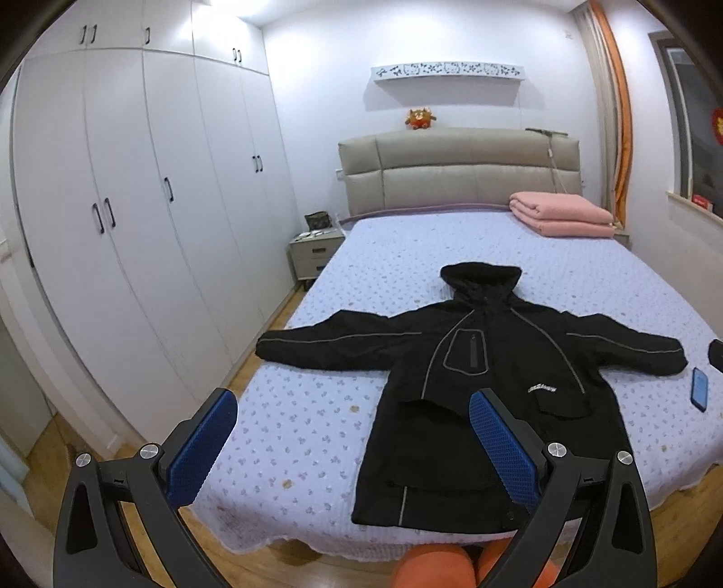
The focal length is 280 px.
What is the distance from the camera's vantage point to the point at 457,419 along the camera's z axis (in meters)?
0.470

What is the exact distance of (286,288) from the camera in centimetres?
218.3

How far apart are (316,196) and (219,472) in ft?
7.369

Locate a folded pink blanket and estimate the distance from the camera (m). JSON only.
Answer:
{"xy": [563, 213], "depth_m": 1.173}

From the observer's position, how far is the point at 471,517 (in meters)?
0.314

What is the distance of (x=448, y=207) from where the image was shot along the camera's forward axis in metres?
1.803

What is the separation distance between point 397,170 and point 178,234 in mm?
1502

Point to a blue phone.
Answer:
(699, 395)

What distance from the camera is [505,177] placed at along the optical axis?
160.9 cm

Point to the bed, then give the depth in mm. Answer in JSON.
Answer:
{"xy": [316, 429], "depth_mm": 534}

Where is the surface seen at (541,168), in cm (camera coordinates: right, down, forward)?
(137.2, -102.6, 152.7)

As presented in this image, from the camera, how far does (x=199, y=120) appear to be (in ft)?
3.743

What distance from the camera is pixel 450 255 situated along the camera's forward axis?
118.1 centimetres

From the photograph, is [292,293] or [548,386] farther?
[292,293]

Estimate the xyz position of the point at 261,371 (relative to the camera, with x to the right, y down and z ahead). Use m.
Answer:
(-0.257, 0.174, 0.721)

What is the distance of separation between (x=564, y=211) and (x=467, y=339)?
1188 millimetres

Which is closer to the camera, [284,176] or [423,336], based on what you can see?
[423,336]

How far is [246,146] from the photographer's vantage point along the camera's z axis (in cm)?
161.4

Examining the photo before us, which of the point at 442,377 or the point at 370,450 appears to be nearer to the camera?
the point at 370,450

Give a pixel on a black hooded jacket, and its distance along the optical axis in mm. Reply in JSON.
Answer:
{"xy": [478, 380], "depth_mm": 550}

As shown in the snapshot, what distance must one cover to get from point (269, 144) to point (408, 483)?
2.313m
